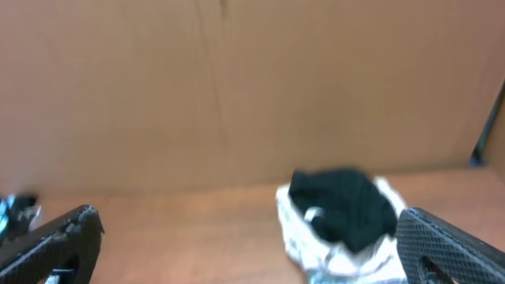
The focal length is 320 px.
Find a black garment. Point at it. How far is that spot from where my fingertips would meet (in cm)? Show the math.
Where the fingertips would meet: at (247, 223), depth ≈ 9.5 cm
Black garment: at (356, 220), depth ≈ 63.2 cm
Forward = object depth − fingertip depth = 63.2 − 9.5 = 53.7 cm
Right of the fingertips ≈ 21.6 cm
Down from the fingertips ≈ 19.2 cm
Distance = √(forward² + right² + down²) = √(53.7² + 21.6² + 19.2²) = 61.0 cm
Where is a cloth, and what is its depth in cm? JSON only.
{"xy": [330, 264], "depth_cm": 61.3}
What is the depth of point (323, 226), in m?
0.642
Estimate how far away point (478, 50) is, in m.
0.668
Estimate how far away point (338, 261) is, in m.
0.621
